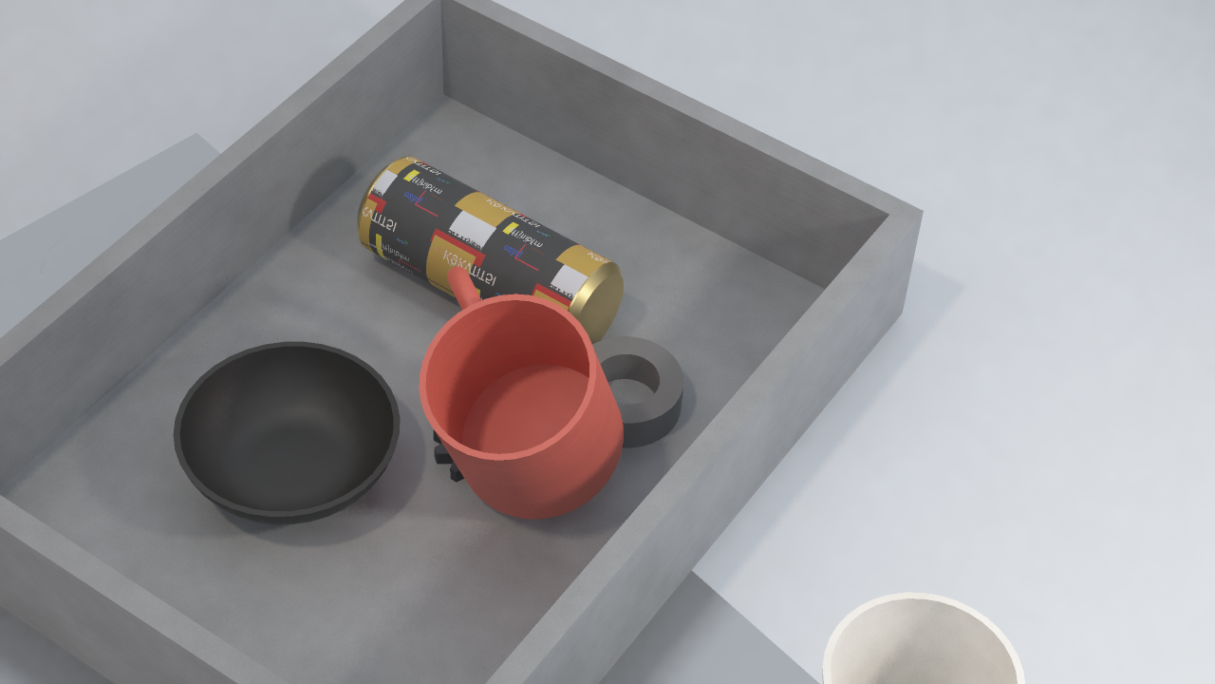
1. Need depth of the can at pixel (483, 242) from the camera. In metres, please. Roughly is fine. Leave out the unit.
1.06
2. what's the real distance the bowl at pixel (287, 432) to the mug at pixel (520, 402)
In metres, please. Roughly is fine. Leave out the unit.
0.11
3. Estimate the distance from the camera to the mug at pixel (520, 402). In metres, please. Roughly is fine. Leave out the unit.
1.03
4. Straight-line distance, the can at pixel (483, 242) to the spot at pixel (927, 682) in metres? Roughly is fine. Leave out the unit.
0.32
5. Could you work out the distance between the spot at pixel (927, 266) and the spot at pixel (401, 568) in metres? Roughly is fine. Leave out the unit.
0.33
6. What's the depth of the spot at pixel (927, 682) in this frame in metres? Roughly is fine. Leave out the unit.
0.90
